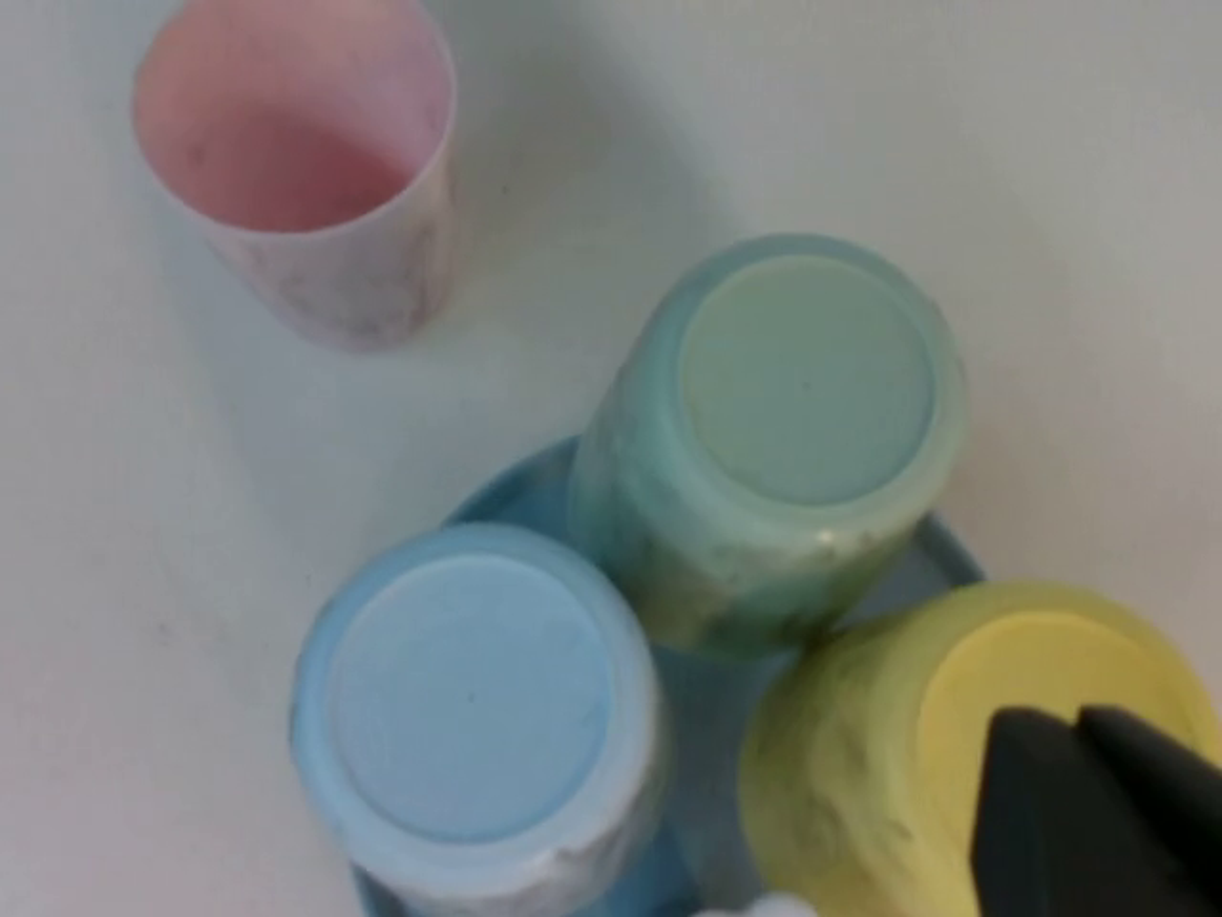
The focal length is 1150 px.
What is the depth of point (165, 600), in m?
0.34
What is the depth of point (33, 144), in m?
0.38
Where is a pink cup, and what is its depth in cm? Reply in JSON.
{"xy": [294, 119], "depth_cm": 31.8}
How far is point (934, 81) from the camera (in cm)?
40.9
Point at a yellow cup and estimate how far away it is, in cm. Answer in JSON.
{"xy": [863, 753], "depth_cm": 20.0}
